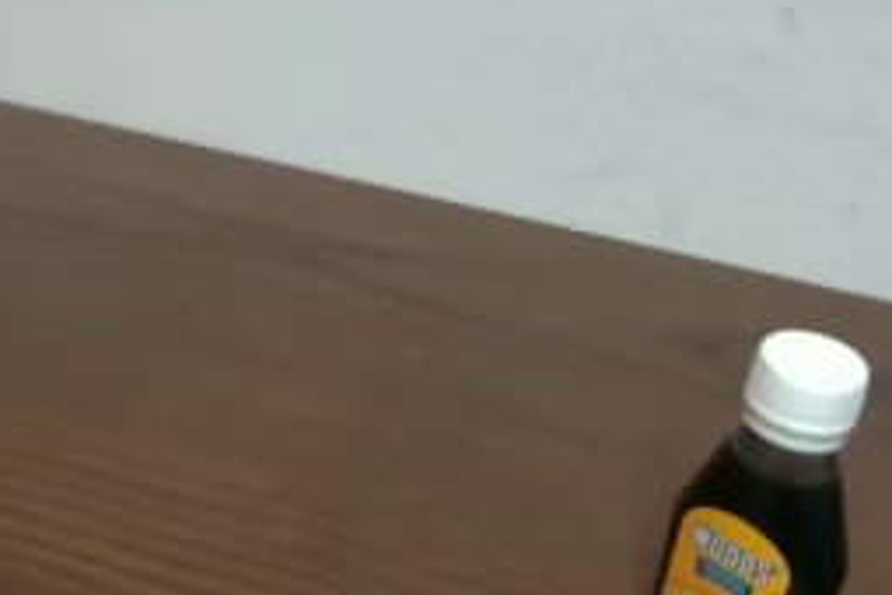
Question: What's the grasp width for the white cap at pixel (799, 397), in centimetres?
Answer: 2.9 cm.

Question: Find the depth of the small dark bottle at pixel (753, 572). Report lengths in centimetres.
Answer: 31.5 cm.

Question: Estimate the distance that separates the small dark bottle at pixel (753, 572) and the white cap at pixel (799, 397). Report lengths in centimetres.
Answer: 5.5 cm.

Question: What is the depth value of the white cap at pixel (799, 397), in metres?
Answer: 0.290 m.

